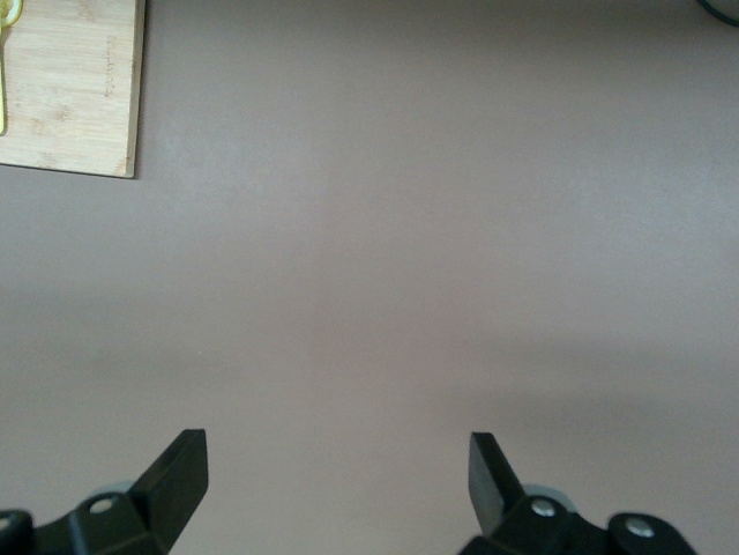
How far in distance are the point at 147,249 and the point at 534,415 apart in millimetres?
504

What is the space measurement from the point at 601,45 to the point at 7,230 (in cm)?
73.1

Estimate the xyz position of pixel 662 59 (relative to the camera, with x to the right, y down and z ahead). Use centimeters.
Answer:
(31.9, -24.2, 48.8)

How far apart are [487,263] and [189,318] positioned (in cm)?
36.2

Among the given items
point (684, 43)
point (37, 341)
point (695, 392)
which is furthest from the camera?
point (37, 341)

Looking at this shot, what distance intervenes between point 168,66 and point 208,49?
52 mm

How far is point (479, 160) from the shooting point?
1.663ft

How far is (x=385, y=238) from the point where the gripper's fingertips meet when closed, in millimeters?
373

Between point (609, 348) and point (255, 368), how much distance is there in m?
0.42

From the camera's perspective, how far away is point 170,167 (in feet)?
1.73

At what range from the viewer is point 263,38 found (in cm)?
50.8

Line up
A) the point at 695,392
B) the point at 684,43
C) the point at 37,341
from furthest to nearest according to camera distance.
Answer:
the point at 37,341, the point at 695,392, the point at 684,43

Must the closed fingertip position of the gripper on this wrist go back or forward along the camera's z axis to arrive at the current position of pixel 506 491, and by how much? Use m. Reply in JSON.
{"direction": "back", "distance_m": 0.050}

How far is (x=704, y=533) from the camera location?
52.9 cm

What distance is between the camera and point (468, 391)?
20.88 inches

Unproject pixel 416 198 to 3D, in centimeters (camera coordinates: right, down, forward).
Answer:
(5.0, -9.3, 51.4)

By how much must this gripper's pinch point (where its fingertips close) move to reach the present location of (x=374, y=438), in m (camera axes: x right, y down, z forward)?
(0.014, 0.134, 0.378)

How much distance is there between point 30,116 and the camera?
1.688 feet

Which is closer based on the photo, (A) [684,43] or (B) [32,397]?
(A) [684,43]

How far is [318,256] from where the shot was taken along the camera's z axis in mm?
526

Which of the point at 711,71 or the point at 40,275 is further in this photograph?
the point at 40,275

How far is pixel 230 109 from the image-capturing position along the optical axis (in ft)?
1.70

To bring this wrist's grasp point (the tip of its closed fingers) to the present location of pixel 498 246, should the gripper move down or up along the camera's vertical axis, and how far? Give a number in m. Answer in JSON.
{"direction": "up", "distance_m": 0.097}

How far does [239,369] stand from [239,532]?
21.2 cm

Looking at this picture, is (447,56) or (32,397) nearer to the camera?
(447,56)

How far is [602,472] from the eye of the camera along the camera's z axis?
0.53 metres

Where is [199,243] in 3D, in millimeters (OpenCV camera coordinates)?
(-207, -43, 532)
